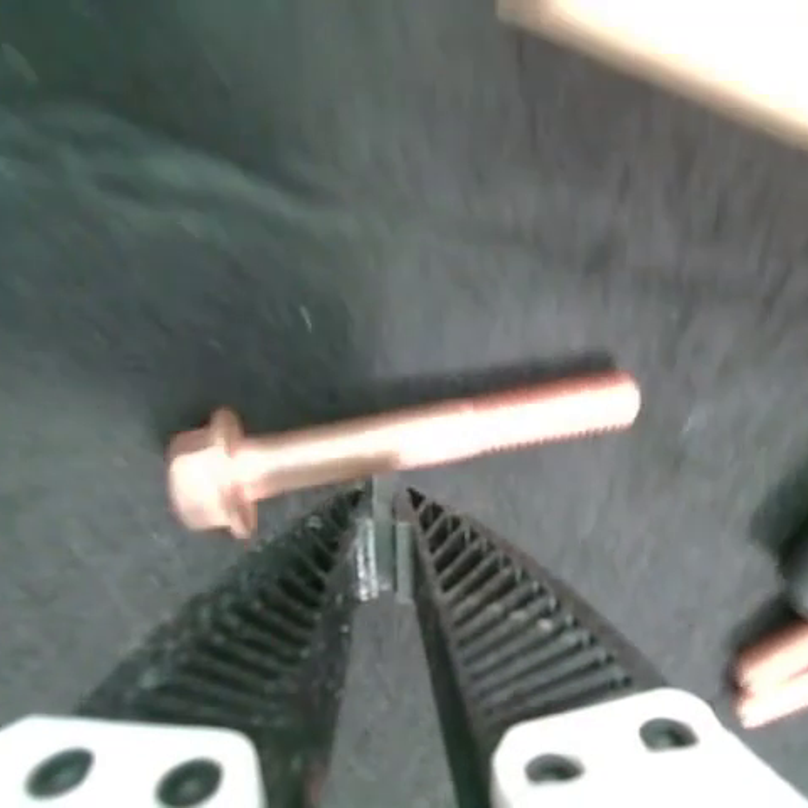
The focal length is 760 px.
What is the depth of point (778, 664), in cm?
16.4
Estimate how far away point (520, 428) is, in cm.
13.8
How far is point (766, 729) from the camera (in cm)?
17.7
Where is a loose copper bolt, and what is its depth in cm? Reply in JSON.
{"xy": [398, 440], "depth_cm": 13.7}
